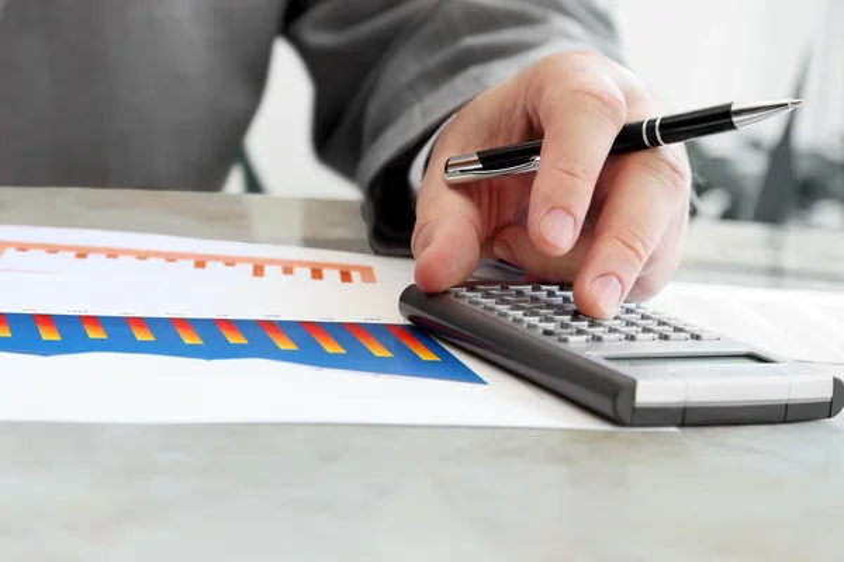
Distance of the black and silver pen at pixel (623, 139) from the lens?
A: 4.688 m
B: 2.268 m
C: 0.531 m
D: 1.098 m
C
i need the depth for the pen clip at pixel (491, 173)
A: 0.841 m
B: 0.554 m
B
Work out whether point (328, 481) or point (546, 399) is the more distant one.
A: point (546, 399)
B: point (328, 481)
A
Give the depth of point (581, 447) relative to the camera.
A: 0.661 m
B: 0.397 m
B
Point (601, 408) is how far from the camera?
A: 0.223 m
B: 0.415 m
B
